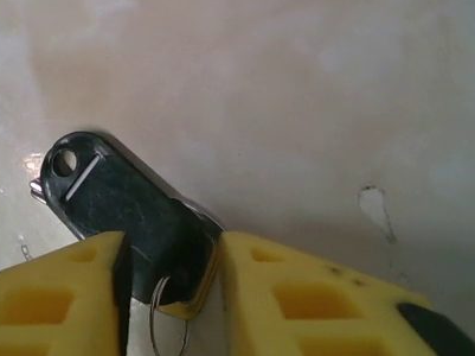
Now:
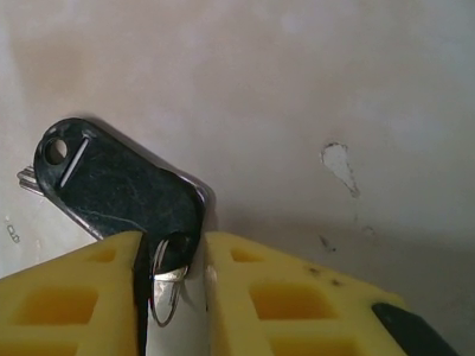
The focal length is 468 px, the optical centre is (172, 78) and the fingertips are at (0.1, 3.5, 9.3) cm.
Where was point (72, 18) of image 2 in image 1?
[99, 34]
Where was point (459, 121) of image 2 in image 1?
out of view
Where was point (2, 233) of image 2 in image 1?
[16, 252]
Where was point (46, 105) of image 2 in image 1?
[67, 121]
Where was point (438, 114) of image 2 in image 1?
out of view
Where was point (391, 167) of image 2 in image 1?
[430, 216]
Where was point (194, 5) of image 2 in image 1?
[230, 32]
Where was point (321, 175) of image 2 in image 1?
[357, 218]
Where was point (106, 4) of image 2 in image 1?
[135, 22]
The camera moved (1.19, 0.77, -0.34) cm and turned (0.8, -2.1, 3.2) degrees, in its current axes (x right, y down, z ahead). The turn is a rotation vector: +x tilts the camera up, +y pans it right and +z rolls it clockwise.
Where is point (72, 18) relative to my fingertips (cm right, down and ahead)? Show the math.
In image 1: (99, 34)
Lens distortion: small
Corrected for the turn = (99, 34) rotated by (-0.8, 2.1, -3.2) degrees = (114, 44)
Disparity in x = 114 - 72 = 42 px
Pixels from centre = 114 - 172 = -58 px
Depth = (focal length * move right - pixels from centre * move ahead) / disparity = (468 * 1.19 - (-58) * (-0.34)) / 42 = (556.92 - 19.72) / 42 = 537.2 / 42 = 12.8 cm
Right of the camera = (x - centre x) * depth / focal length = (72 - 172) * 12.8 / 468 = -2.7 cm
Down from the camera = (y - centre y) * depth / focal length = (18 - 78) * 12.8 / 468 = -1.6 cm
From the fingertips = (right, down, depth) - fingertips = (-2.7, -1.6, 12.8) - (0.1, 3.5, 9.3) = (-2.8, -5.1, 3.5) cm
If I closed now, would that point be between the fingertips? no
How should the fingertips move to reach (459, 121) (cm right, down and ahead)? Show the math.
In image 1: out of view, so can't triangulate
Estimated depth: about 9.0 cm
Right of the camera = (x - centre x) * depth / focal length = (459 - 172) * 9.0 / 468 = 5.5 cm
Down from the camera = (y - centre y) * depth / focal length = (121 - 78) * 9.0 / 468 = 0.8 cm
From the fingertips = (right, down, depth) - fingertips = (5.5, 0.8, 9.0) - (0.1, 3.5, 9.3) = (5.4, -2.7, -0.3) cm
If I closed now, would that point be between the fingertips? no
